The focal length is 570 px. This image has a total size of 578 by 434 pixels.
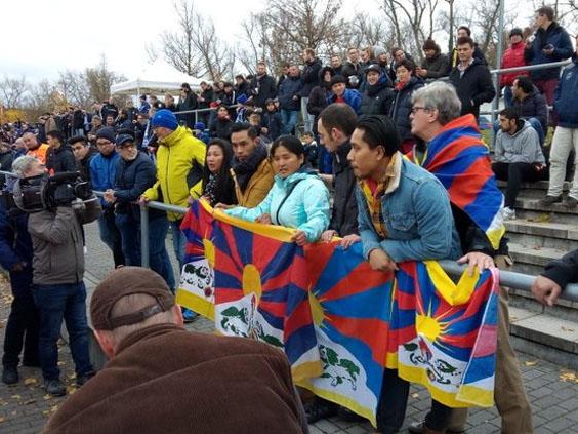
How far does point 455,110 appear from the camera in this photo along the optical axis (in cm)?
331

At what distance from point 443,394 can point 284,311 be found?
118 cm

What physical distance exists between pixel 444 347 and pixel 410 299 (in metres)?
0.34

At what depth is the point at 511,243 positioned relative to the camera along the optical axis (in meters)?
6.56

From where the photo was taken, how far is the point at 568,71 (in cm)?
674

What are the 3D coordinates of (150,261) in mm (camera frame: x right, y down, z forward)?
(-1508, 480, 6256)

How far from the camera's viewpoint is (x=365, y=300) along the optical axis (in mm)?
3388

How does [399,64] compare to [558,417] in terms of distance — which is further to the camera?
[399,64]

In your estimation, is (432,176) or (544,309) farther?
(544,309)

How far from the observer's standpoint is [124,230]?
266 inches

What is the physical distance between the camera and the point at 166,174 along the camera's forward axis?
634 centimetres

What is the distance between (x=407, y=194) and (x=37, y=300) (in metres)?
3.65

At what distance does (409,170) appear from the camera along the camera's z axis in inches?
118

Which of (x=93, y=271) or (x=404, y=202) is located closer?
(x=404, y=202)

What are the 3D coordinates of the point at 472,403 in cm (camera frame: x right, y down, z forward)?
(89, 90, 268)

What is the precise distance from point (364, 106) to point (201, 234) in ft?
17.4

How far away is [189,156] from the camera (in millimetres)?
6296

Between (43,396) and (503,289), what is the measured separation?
421 cm

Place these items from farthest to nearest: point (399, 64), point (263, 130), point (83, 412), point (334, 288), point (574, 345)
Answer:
1. point (263, 130)
2. point (399, 64)
3. point (574, 345)
4. point (334, 288)
5. point (83, 412)

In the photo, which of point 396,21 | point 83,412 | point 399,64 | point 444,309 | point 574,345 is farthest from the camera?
point 396,21

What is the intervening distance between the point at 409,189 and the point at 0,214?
3934 mm

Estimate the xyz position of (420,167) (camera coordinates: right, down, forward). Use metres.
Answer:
(0.72, -0.27, 3.07)

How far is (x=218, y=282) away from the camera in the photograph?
4.41 meters
